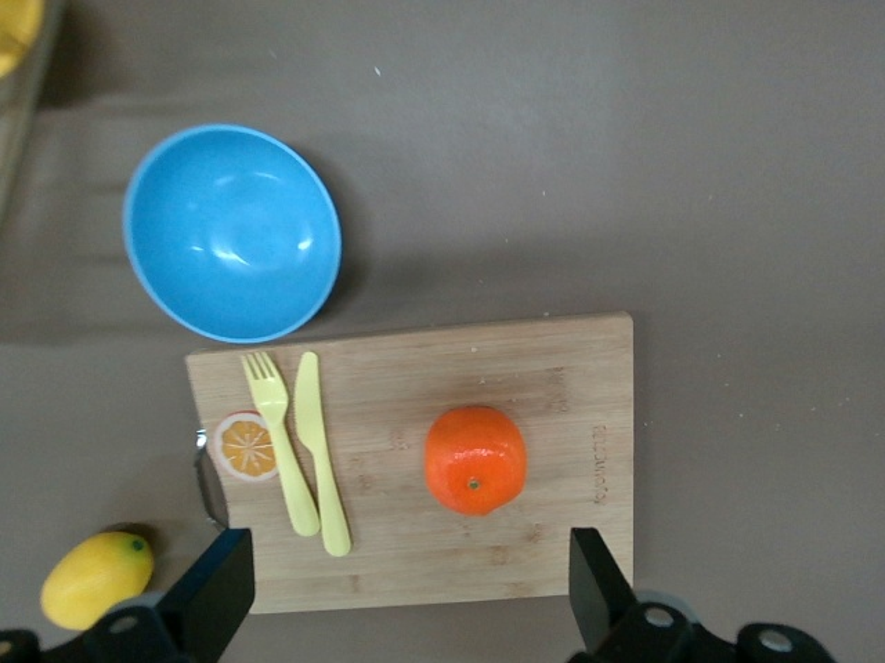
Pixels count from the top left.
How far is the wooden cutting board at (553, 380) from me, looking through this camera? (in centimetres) In camera coordinates, the wooden cutting board at (553, 380) has a depth of 39.6 centimetres.
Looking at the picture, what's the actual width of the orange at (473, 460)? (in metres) Side to side, the width of the orange at (473, 460) is about 0.071 metres.
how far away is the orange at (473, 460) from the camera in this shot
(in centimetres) Relative to the camera, the orange at (473, 460) sits at a depth of 35.1 centimetres.
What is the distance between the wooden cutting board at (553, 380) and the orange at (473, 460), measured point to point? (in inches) Between the wooden cutting board at (553, 380) and the orange at (473, 460), the distance is 3.6 inches.
